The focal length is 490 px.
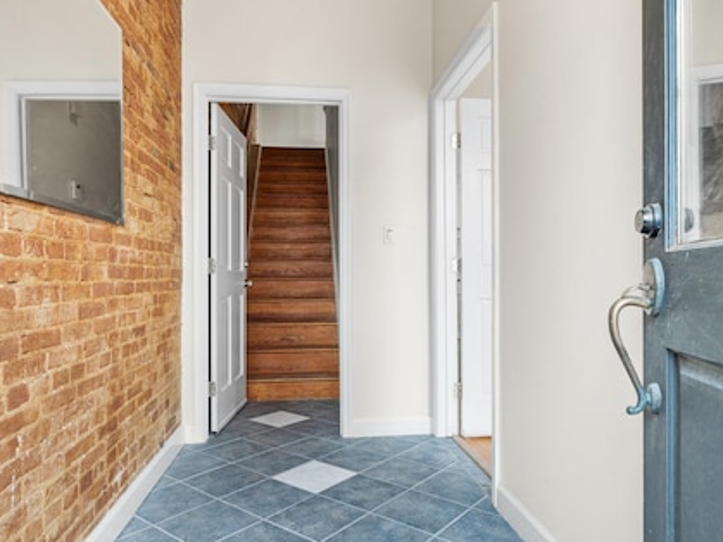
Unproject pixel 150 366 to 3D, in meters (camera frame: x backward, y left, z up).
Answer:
(-2.20, 0.95, -0.44)

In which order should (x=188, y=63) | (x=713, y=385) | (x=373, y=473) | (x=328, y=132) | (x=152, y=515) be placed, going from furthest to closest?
(x=328, y=132) > (x=188, y=63) > (x=373, y=473) > (x=152, y=515) > (x=713, y=385)

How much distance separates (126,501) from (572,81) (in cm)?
210

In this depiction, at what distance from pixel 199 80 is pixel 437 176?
1459 mm

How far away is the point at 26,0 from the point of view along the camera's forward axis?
1.24 metres

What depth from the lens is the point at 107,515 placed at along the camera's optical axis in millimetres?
1679

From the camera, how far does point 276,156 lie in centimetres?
617

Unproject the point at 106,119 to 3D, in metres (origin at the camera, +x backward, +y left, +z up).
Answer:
(-1.70, 0.87, 0.51)

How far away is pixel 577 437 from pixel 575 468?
0.30 ft

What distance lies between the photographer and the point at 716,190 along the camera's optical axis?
77 cm

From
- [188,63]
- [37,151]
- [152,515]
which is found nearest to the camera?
[37,151]

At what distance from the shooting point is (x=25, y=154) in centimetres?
121

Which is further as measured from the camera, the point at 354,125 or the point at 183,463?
the point at 354,125

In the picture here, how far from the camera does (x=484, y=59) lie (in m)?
2.38

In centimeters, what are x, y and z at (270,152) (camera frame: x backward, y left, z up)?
(-622, 114, 147)

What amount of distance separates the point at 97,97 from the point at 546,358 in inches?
67.0

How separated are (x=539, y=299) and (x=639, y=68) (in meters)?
0.75

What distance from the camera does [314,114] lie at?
7.04 meters

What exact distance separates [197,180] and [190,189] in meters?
0.06

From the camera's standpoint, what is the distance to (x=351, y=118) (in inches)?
115

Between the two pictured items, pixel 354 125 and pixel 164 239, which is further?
pixel 354 125

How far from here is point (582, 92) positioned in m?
1.41
